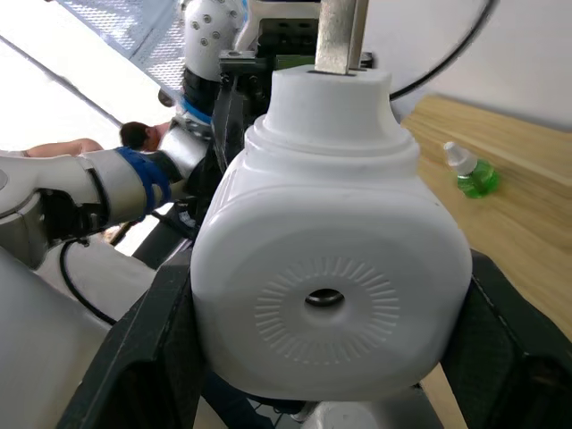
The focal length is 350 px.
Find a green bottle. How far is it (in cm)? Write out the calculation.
Position in the image: (477, 178)
Opposite edges: (461, 147), (484, 195)
Apparent span = √((484 - 461)² + (195 - 147)²) = 53 px
Physical span ≈ 6.7 cm
Distance from the camera = focal length · physical span / apparent span = 350 · 6.7 / 53 = 44.2 cm
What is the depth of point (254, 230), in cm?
6.4
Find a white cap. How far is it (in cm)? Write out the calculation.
Position in the image: (461, 160)
Opposite edges: (445, 144), (472, 170)
Apparent span = √((472 - 445)² + (170 - 144)²) = 37 px
Physical span ≈ 4.6 cm
Distance from the camera = focal length · physical span / apparent span = 350 · 4.6 / 37 = 43.5 cm
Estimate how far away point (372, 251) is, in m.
0.066
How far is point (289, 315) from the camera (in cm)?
7.4
